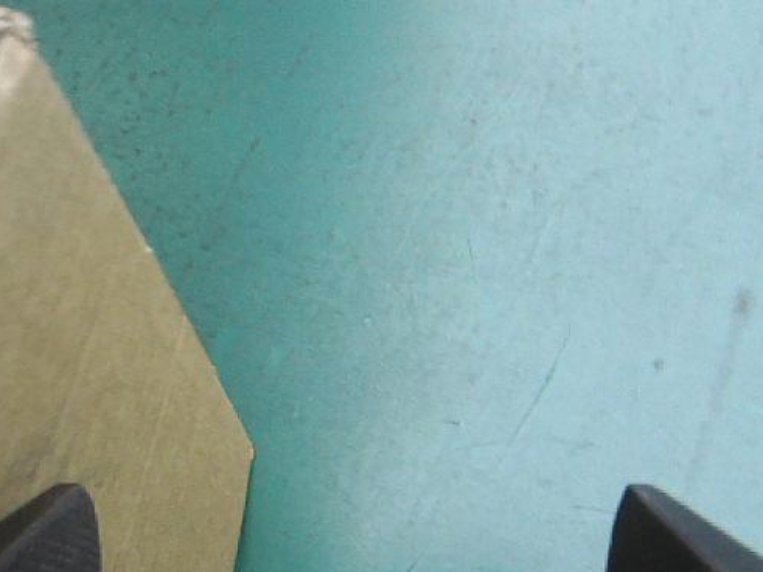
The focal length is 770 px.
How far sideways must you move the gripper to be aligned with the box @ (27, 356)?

left by 1.9 inches

